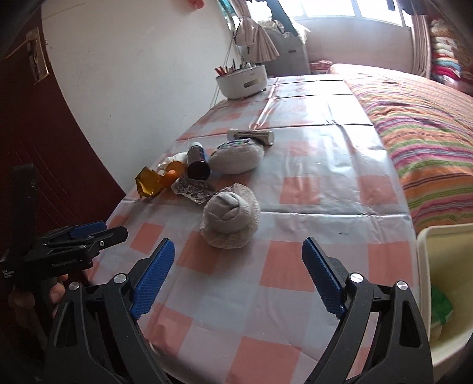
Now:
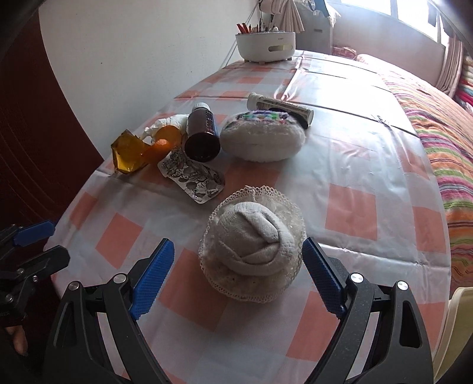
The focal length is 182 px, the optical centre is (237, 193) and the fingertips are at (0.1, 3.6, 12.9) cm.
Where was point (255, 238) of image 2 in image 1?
[225, 206]
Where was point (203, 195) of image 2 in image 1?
[201, 199]
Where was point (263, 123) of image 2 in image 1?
[232, 148]
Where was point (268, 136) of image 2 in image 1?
[236, 155]
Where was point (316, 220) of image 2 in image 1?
[273, 199]
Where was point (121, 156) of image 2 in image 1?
[144, 184]
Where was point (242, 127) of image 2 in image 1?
[219, 153]
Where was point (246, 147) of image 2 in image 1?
[224, 166]
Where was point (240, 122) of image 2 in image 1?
[218, 151]
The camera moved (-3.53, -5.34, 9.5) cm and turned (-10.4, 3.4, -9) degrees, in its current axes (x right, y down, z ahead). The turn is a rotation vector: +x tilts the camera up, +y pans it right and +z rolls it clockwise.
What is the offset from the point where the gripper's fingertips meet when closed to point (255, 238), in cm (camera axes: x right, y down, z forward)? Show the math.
In image 1: (225, 206)
Lens distortion: small
Without the rotation = (225, 206) rotated by (10.4, -3.4, 9) degrees = (215, 170)
Disparity in y = 170 − 238 = -68 px
Pixels from centre = 170 − 193 = -23 px
Depth = (focal length × move down − pixels from centre × move ahead) / disparity = (182 × (-5.34) − (-23) × 9.5) / (-68) = (-971.88 − (-218.5)) / (-68) = -753.38 / (-68) = 11.1 cm
Right of the camera = (x − centre x) × depth / focal length = (255 − 237) × 11.1 / 182 = 1.1 cm
Down from the camera = (y − centre y) × depth / focal length = (238 − 193) × 11.1 / 182 = 2.7 cm
From the fingertips = (right, down, depth) − fingertips = (1.1, 2.7, 11.1) − (0.1, 3.6, 12.9) = (1.0, -0.9, -1.8) cm
Is that point where the fingertips would close? maybe
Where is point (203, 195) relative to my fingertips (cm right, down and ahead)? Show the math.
In image 1: (201, 199)
Lens distortion: small
Without the rotation = (201, 199) rotated by (10.4, -3.4, 9) degrees = (191, 159)
Disparity in y = 159 − 195 = -36 px
Pixels from centre = 159 − 193 = -34 px
Depth = (focal length × move down − pixels from centre × move ahead) / disparity = (182 × (-5.34) − (-34) × 9.5) / (-36) = (-971.88 − (-323)) / (-36) = -648.88 / (-36) = 18.0 cm
Right of the camera = (x − centre x) × depth / focal length = (203 − 237) × 18.0 / 182 = -3.4 cm
Down from the camera = (y − centre y) × depth / focal length = (195 − 193) × 18.0 / 182 = 0.2 cm
From the fingertips = (right, down, depth) − fingertips = (-3.4, 0.2, 18.0) − (0.1, 3.6, 12.9) = (-3.5, -3.4, 5.1) cm
Is that point where the fingertips would close? no
